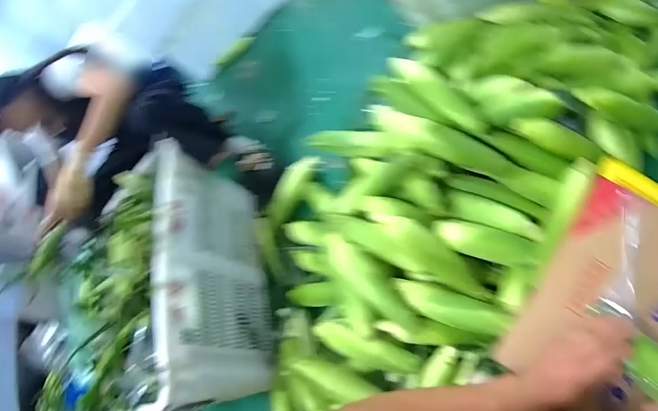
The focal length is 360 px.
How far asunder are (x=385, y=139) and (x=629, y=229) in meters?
0.523

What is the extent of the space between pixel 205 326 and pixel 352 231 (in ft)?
1.229

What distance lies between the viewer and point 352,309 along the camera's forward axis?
2.121 ft

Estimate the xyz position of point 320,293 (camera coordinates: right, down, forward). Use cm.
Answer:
(-2.1, 19.6, 78.2)

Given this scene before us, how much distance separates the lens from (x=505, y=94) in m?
0.572

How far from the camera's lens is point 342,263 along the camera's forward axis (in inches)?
26.61

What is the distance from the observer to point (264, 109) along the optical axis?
4.309 ft

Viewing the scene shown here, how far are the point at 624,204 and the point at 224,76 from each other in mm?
1751

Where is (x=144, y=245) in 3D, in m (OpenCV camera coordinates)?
(-0.437, 0.078, 0.751)

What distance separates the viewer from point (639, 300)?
0.982 ft

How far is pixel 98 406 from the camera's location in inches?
25.25

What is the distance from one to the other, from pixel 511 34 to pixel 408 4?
250 mm

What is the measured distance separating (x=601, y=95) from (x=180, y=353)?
3.045 ft

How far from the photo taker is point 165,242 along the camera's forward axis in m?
0.704

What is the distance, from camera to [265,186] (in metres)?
1.107

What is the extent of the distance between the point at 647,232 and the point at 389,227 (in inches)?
16.40

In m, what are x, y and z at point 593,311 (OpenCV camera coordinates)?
(0.309, 0.116, 0.317)

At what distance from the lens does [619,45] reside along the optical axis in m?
0.517
